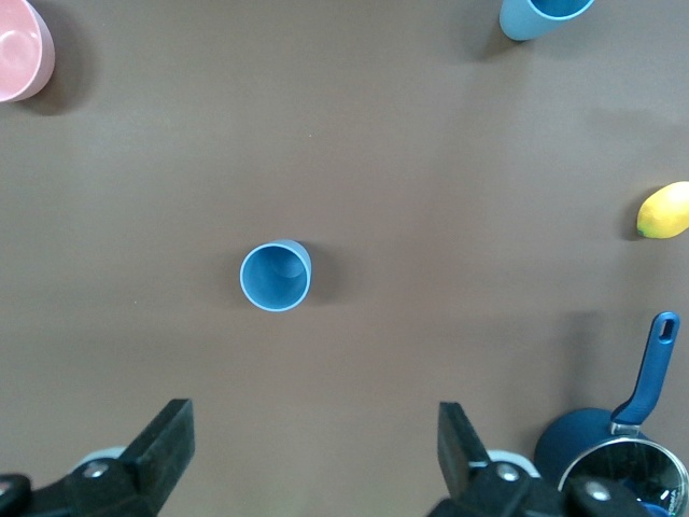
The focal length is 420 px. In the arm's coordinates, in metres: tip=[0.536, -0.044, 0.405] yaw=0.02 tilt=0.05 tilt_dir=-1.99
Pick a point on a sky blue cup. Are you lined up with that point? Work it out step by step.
Sky blue cup: pixel (276, 269)
Where the gripper would land: (342, 255)
Error right in the picture ≈ -0.090 m
Error up in the picture ≈ -0.018 m
Picture right, in the arm's axes = (cos(yaw), sin(yaw)) = (cos(0.02), sin(0.02)) = (1.000, 0.020)
Picture up, in the arm's axes = (-sin(yaw), cos(yaw)) = (-0.020, 1.000)
Move = error right * picture right + error up * picture up = -0.090 * (1.000, 0.020) + (-0.018) * (-0.020, 1.000) = (-0.090, -0.020) m
Target = tip + move = (0.536, -0.044) + (-0.090, -0.020) = (0.446, -0.064) m
Distance to move = sqrt((-0.090)^2 + (-0.020)^2) = 0.092 m
Lined up (within 0.02 m)? 0.092 >= 0.02, so no
